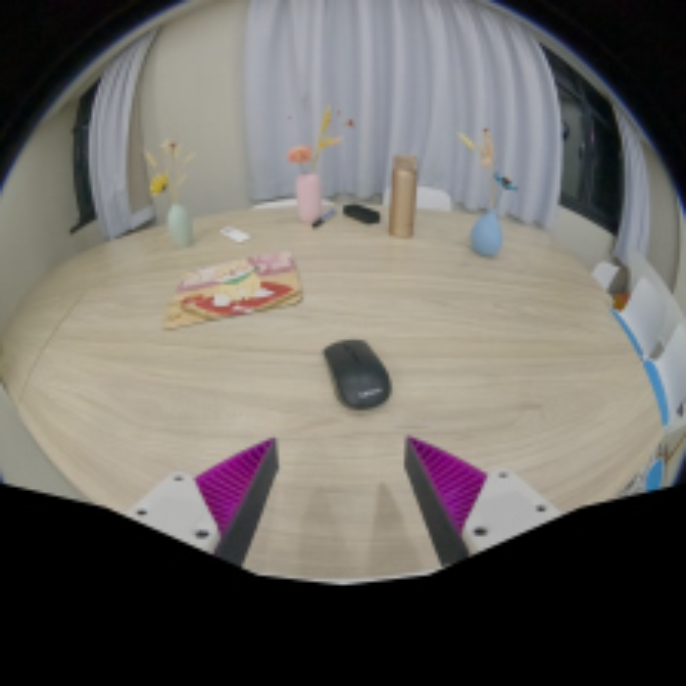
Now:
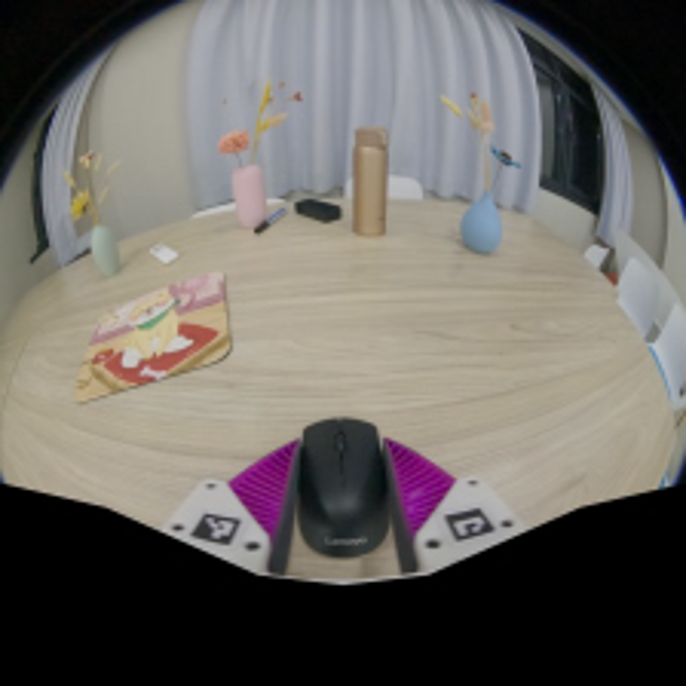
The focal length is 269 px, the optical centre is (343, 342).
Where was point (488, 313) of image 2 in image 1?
[478, 295]
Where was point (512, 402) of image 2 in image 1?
[484, 347]
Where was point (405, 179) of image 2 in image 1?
[437, 191]
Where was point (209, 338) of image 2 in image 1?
[286, 291]
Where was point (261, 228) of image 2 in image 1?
[317, 223]
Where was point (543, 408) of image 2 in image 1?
[508, 355]
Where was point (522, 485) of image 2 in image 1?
[485, 393]
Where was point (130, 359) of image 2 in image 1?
[221, 301]
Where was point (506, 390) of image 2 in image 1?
[481, 339]
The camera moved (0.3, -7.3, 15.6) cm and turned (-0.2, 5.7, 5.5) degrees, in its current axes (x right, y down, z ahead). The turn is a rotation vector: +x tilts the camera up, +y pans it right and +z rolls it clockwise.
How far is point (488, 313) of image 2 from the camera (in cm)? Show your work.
In image 1: (478, 295)
Lens distortion: too large to triangulate
Depth by eye ~ 32.4 cm
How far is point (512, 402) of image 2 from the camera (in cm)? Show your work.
In image 1: (484, 347)
Lens distortion: too large to triangulate
Depth by eye ~ 22.4 cm
